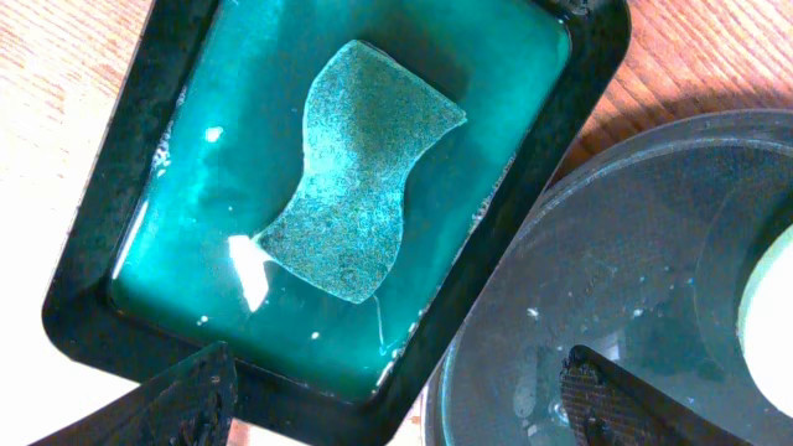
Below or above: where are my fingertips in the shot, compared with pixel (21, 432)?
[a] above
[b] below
[a] above

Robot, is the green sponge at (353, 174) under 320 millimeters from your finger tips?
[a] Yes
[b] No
[a] Yes

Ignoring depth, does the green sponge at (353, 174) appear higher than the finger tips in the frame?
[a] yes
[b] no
[a] yes

